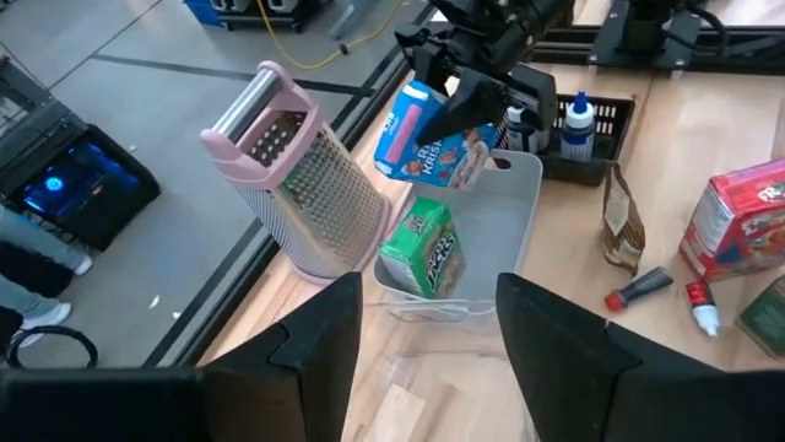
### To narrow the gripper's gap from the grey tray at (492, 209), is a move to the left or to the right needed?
right

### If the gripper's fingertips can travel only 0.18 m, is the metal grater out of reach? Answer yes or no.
yes

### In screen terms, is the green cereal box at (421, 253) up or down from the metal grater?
down

